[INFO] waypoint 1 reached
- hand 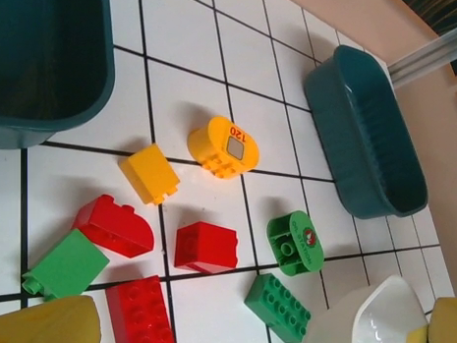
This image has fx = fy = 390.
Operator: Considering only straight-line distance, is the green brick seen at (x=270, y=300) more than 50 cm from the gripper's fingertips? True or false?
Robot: false
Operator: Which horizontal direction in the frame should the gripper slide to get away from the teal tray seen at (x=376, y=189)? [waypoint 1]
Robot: left
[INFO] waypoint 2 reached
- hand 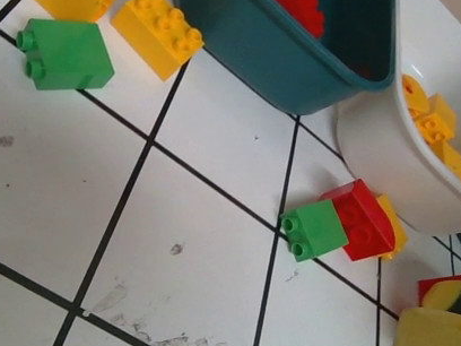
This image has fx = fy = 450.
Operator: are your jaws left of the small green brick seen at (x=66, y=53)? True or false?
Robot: false
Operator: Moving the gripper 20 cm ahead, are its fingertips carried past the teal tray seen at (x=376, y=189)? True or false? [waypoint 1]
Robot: false
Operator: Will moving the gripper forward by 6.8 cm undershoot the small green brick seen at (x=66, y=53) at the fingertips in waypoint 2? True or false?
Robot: true
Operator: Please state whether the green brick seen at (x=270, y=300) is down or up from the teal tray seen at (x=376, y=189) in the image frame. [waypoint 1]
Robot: down
